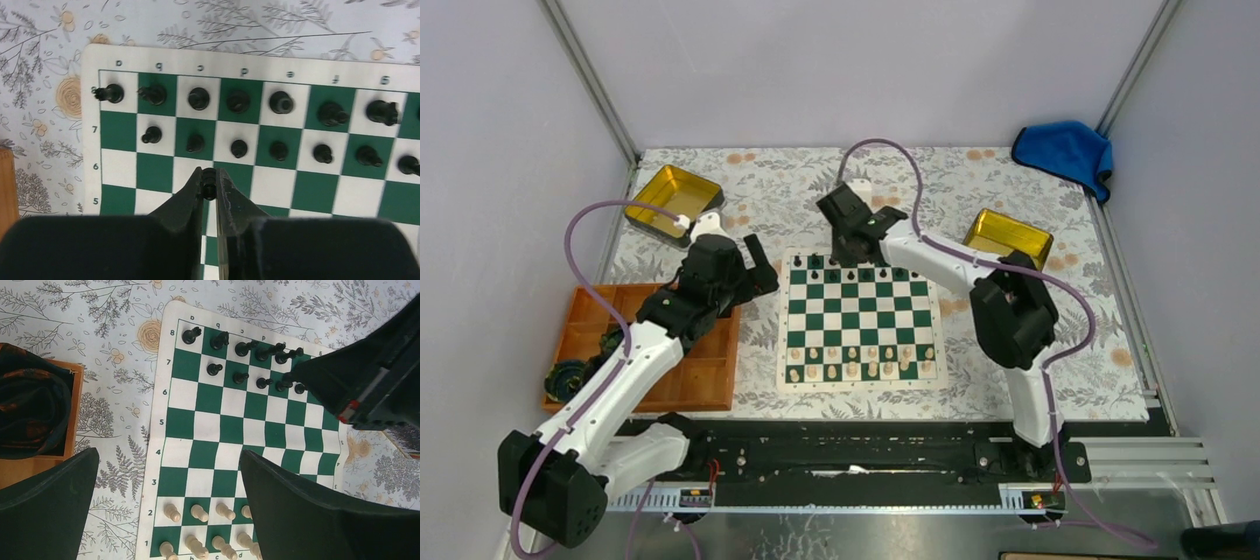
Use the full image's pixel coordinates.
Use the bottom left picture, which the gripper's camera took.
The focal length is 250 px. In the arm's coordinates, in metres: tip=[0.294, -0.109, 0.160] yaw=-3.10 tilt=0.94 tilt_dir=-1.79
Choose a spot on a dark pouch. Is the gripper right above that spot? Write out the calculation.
Dark pouch: at (1, 400)
Going straight down, the gripper lands at: (127, 441)
Gap right in the picture ≈ -0.114 m
Gap up in the picture ≈ 0.038 m
Picture right, in the arm's axes = (cos(yaw), sin(yaw)) = (cos(-3.10), sin(-3.10)) = (-0.999, -0.042)
Picture up, in the arm's axes = (-sin(yaw), cos(yaw)) = (0.042, -0.999)
Move = gap right * picture right + gap up * picture up = -0.114 * (-0.999, -0.042) + 0.038 * (0.042, -0.999) = (0.115, -0.033) m
Target = tip + move = (0.294, -0.109) + (0.115, -0.033) = (0.409, -0.142) m
Distance to move = sqrt(0.115^2 + (-0.033)^2) = 0.120 m
Lined up (within 0.02 m)? 0.120 >= 0.02, so no
